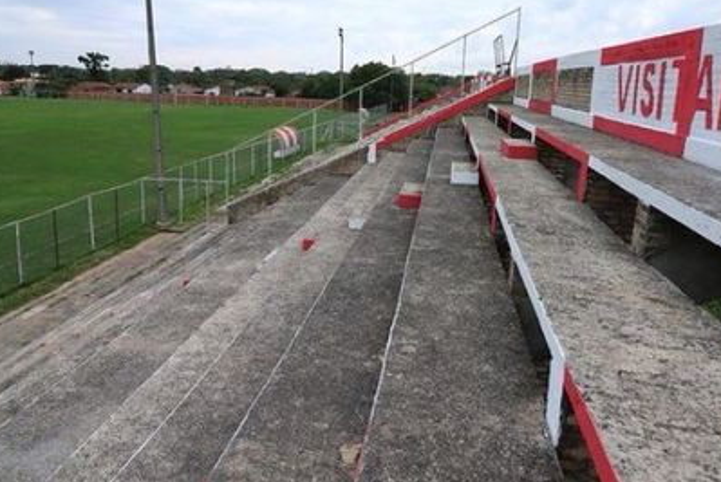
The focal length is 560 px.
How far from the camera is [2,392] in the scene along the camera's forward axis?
21.3ft

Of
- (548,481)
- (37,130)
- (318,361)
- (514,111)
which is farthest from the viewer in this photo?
(37,130)

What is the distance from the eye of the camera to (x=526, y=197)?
6.00m

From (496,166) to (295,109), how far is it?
58.4 metres

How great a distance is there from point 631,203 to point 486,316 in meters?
2.35

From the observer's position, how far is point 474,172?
10001mm

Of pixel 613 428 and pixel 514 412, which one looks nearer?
pixel 613 428

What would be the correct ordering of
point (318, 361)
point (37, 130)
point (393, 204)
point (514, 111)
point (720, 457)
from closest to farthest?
point (720, 457) < point (318, 361) < point (393, 204) < point (514, 111) < point (37, 130)

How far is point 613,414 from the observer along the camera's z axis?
2.37 meters

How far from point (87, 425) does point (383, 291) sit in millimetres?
3367

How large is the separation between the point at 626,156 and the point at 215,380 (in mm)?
4529

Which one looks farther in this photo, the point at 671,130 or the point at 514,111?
the point at 514,111

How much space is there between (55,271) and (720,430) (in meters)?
11.5

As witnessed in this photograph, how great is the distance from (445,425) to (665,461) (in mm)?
1359

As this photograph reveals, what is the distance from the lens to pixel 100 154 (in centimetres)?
2505

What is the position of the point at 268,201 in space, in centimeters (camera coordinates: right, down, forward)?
(-252, -110, 1520)

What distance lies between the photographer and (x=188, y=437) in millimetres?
4441

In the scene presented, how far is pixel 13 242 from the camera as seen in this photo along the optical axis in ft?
40.8

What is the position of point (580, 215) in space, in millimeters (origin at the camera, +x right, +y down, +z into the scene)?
(2051, -250, 5401)

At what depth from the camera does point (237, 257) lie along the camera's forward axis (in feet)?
35.3

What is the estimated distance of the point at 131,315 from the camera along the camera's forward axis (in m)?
8.47

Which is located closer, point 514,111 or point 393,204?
point 393,204

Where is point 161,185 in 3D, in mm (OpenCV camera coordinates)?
(-5120, -1448, 14146)
